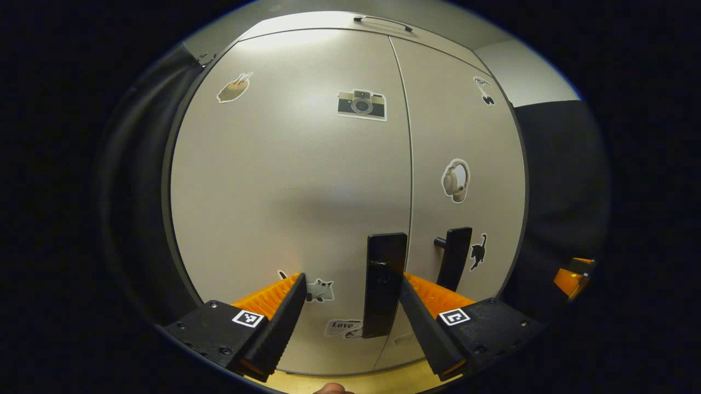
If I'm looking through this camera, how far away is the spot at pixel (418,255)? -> around 15.2 cm
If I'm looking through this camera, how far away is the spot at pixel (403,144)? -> around 14.4 cm
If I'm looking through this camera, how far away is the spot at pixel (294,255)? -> around 13.3 cm
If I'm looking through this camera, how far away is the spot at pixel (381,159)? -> around 14.1 cm
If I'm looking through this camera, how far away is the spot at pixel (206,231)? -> around 11.7 cm
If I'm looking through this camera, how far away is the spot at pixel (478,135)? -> around 16.1 cm
